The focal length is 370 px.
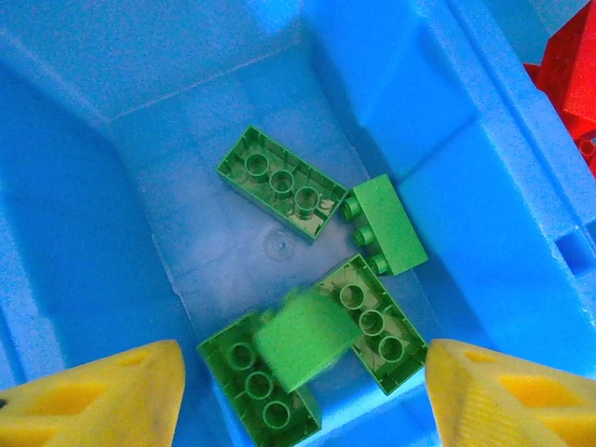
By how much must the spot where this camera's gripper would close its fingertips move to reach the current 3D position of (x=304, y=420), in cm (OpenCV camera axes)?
(0.2, 5.9, 8.0)

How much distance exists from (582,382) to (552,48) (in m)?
0.20

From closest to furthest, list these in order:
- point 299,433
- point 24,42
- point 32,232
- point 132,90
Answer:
1. point 32,232
2. point 24,42
3. point 299,433
4. point 132,90

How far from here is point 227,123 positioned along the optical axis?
215mm

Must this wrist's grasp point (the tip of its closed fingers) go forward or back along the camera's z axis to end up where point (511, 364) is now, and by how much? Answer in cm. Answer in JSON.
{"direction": "back", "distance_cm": 1.9}

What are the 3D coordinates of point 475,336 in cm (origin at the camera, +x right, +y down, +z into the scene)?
(8.3, 5.3, 17.0)

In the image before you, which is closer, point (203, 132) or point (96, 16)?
point (96, 16)

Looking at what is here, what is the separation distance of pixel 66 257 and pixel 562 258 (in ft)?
0.49

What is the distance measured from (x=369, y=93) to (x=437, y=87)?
0.175 ft

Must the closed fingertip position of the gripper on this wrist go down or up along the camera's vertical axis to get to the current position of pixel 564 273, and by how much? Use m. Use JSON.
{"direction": "up", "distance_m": 0.021}

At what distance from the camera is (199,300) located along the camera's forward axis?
200mm

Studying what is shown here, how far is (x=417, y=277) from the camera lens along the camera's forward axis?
0.21 meters

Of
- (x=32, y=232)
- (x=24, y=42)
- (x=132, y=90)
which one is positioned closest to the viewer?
(x=32, y=232)

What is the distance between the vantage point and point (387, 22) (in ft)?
0.43

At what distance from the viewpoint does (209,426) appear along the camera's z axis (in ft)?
0.54

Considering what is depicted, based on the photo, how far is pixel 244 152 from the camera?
0.644ft

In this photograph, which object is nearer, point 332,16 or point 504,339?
point 504,339

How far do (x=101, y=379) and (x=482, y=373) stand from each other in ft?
0.25

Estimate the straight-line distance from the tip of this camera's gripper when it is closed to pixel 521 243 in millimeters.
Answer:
76

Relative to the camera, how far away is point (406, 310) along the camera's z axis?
0.20 m

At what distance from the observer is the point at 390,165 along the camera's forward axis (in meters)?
0.18

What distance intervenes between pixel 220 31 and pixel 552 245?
170mm

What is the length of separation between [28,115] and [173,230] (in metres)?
0.09

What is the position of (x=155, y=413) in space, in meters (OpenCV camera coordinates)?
(-0.031, 0.041, 0.078)

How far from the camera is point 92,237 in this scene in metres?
0.14

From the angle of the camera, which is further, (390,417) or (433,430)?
(390,417)

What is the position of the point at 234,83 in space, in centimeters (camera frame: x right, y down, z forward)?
(-3.8, -8.3, 21.7)
